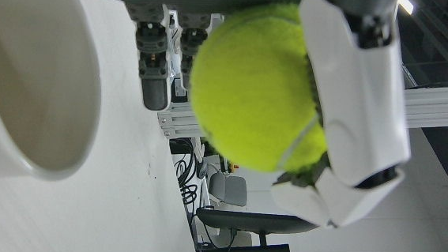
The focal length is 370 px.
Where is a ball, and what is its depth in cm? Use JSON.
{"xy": [258, 88], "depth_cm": 10.7}
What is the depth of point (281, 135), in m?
0.110
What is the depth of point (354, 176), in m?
0.088
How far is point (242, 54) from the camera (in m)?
0.106
